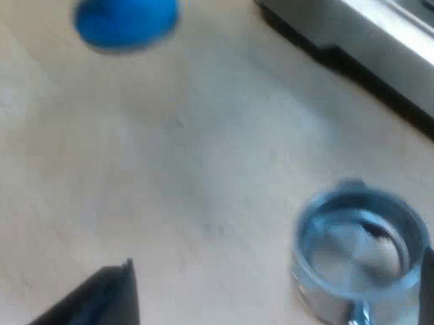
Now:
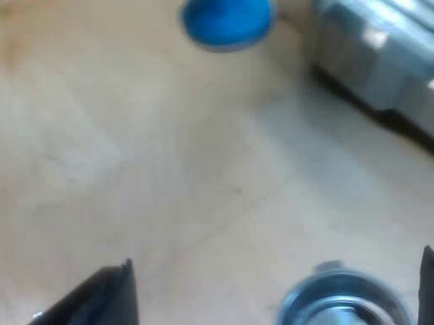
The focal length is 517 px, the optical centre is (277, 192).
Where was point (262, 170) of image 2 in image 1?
[205, 107]
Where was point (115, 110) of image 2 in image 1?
[50, 45]
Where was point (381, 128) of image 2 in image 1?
[324, 69]
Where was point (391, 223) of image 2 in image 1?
[331, 158]
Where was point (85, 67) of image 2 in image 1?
[17, 1]
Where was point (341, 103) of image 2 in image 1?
[284, 44]
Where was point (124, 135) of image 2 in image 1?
[60, 70]
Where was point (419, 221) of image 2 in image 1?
[358, 156]
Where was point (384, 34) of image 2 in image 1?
out of view
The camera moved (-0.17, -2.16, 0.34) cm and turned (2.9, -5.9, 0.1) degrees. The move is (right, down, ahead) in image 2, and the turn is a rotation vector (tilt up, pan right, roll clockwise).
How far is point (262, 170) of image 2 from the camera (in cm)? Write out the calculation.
Match in image 1: (205, 107)
Lens distortion: small
With the camera's turn undone = (205, 107) rotated by (-2.9, 5.9, -0.1) degrees = (259, 134)
Shift in y = 134 − 170 = -36 px
Pixels from centre = 134 − 192 = -58 px
Depth = (focal length × move down − pixels from centre × move ahead) ÷ shift = (517 × (-2.16) − (-58) × 0.34) ÷ (-36) = (-1116.72 − (-19.72)) ÷ (-36) = -1097 ÷ (-36) = 30.5 cm
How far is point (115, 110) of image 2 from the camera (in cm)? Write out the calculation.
Match in image 1: (50, 45)
Lens distortion: small
With the camera's turn undone = (50, 45) rotated by (-2.9, 5.9, -0.1) degrees = (113, 78)
Shift in y = 78 − 110 = -32 px
Pixels from centre = 78 − 192 = -114 px
Depth = (focal length × move down − pixels from centre × move ahead) ÷ shift = (517 × (-2.16) − (-114) × 0.34) ÷ (-32) = (-1116.72 − (-38.76)) ÷ (-32) = -1077.96 ÷ (-32) = 33.7 cm
